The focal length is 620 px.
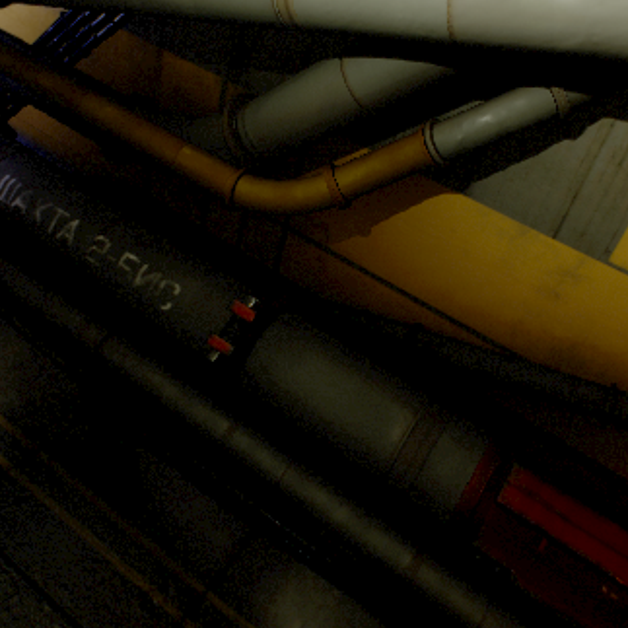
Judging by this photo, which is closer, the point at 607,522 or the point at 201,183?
the point at 607,522

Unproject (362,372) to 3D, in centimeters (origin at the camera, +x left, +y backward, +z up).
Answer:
(-37, -458, -39)

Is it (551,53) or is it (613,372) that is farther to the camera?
(613,372)

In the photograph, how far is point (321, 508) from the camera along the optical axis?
14.2 ft

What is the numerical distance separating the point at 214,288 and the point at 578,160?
2827 millimetres

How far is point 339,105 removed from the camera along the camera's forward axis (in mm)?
3894

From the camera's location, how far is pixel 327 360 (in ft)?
15.1

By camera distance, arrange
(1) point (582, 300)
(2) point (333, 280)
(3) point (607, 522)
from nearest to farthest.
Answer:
(3) point (607, 522) < (1) point (582, 300) < (2) point (333, 280)

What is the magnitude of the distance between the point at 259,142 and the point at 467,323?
218 centimetres

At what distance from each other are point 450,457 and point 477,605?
0.85m

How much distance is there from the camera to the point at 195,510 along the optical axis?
4.41 metres

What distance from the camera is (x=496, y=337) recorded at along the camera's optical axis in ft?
16.1

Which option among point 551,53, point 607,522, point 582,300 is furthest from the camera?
point 582,300

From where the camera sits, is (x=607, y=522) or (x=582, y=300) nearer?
(x=607, y=522)

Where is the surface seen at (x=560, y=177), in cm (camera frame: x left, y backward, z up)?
(-168, -405, 93)

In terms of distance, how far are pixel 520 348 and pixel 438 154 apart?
74.8 inches

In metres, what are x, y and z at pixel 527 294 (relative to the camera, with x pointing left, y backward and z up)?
(-1.61, -4.59, 0.17)

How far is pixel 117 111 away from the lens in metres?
4.61

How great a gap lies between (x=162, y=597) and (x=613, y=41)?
3845mm

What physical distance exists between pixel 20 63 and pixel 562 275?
4.54 metres

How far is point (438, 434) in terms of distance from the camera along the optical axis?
170 inches

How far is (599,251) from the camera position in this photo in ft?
13.6

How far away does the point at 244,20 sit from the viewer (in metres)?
3.52
